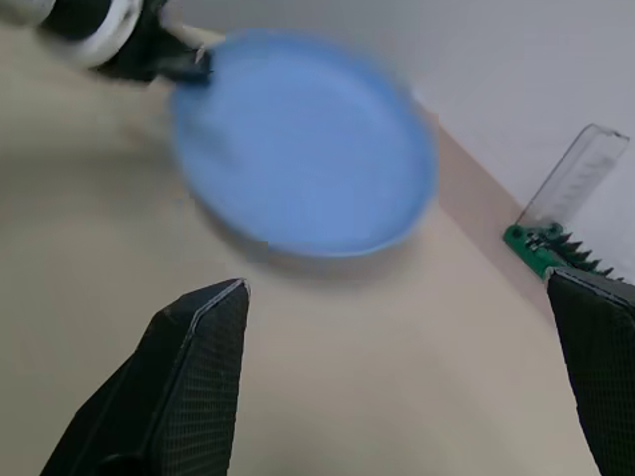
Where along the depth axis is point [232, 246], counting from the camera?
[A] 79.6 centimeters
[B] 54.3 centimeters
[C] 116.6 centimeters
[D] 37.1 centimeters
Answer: D
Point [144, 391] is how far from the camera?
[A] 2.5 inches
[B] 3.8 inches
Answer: A
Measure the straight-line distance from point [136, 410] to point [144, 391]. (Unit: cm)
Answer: 0.3 centimeters
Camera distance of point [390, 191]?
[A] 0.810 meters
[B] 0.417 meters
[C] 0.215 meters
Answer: B
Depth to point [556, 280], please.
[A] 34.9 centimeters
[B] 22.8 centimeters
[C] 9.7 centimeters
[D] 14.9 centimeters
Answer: C
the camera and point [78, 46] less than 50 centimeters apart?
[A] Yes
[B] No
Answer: A
